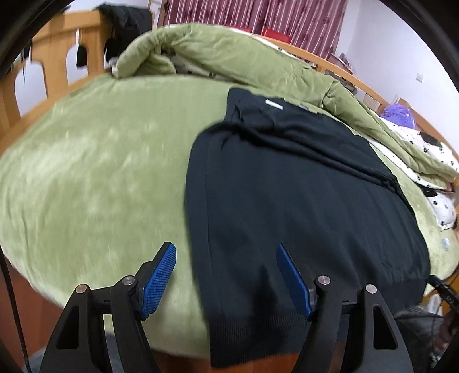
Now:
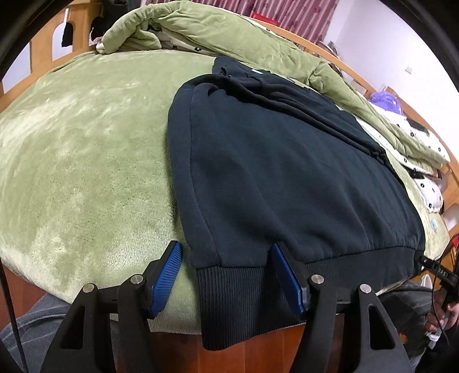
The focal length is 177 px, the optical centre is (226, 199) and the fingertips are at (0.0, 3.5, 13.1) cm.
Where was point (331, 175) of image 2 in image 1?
[332, 228]
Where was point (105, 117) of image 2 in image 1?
[127, 170]
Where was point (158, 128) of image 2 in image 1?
[177, 190]
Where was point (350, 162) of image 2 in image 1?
[358, 200]
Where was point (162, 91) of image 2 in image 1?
[179, 137]
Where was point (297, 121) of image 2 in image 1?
[308, 162]
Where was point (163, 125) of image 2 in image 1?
[181, 186]
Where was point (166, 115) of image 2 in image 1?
[184, 175]
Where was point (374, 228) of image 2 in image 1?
[369, 272]
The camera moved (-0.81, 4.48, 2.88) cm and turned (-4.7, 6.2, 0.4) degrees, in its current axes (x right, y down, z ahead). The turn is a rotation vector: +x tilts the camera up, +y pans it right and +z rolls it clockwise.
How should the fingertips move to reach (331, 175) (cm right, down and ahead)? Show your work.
In image 1: (332, 228)
Lens distortion: too large to triangulate
Depth ≈ 16.0 cm
Right of the camera ≈ 10.9 cm
Down from the camera ≈ -2.5 cm
From the fingertips = (right, down, depth) - fingertips = (10.9, -2.5, 16.0) - (0.0, 3.5, 13.1) = (10.9, -6.0, 2.9) cm
If I closed now, would that point be between the fingertips? no
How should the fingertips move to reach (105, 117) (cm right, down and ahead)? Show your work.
In image 1: (127, 170)
Lens distortion: too large to triangulate
Depth ≈ 15.6 cm
Right of the camera ≈ -14.3 cm
Down from the camera ≈ -9.7 cm
From the fingertips = (right, down, depth) - fingertips = (-14.3, -9.7, 15.6) - (0.0, 3.5, 13.1) = (-14.3, -13.2, 2.5) cm
If I closed now, would that point be between the fingertips? no
